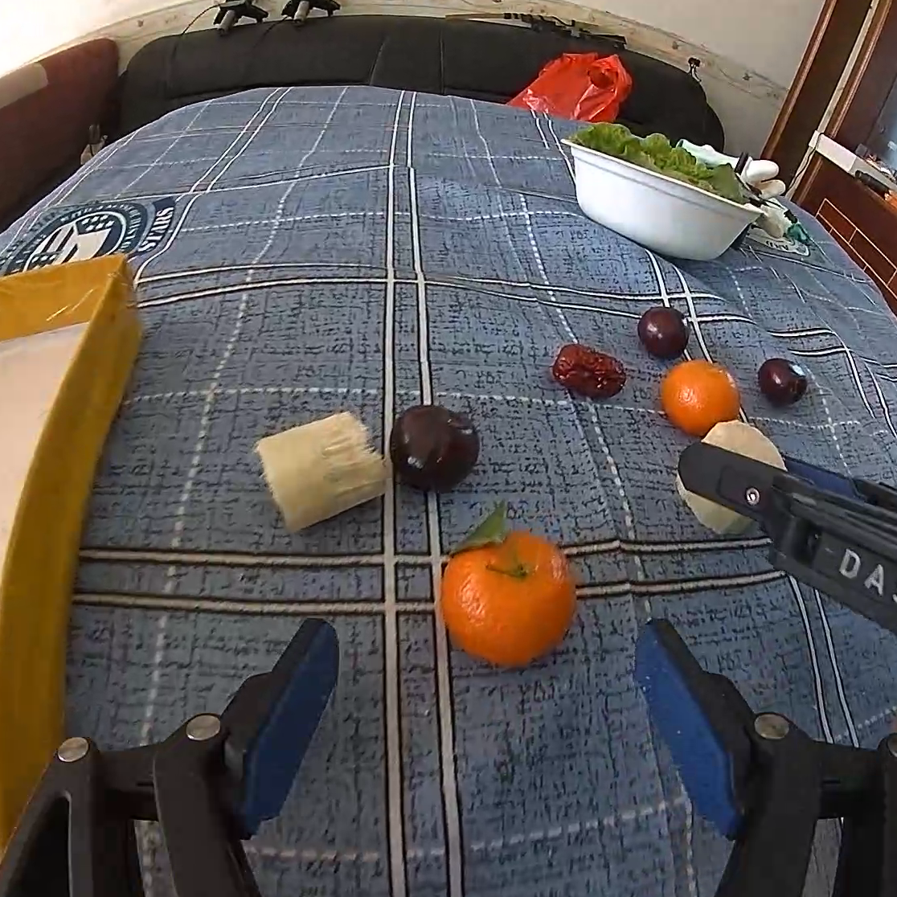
To bring the small dark fruit at 434,448 to the wrinkled red date, should the robot move it toward the left or the right side of the image?
right

Which direction, right or left, would a robot push the orange at 698,393 to get it to the small dark fruit at 434,448?
left

In the robot's view, is the small dark fruit at 434,448 wider than 4 centimeters?
No

